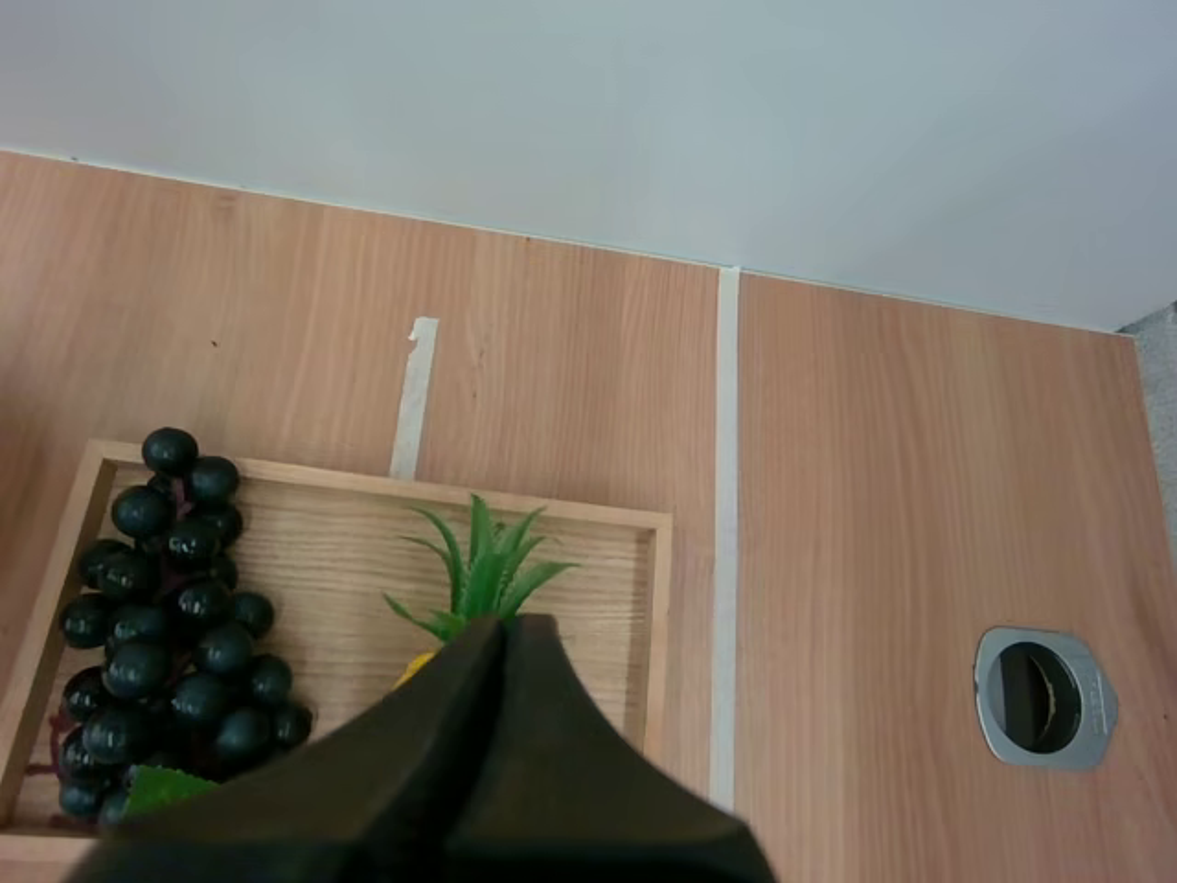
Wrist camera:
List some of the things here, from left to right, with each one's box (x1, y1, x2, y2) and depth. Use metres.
wooden tray: [0, 442, 671, 861]; 0.324 m
black grape bunch: [51, 429, 313, 824]; 0.256 m

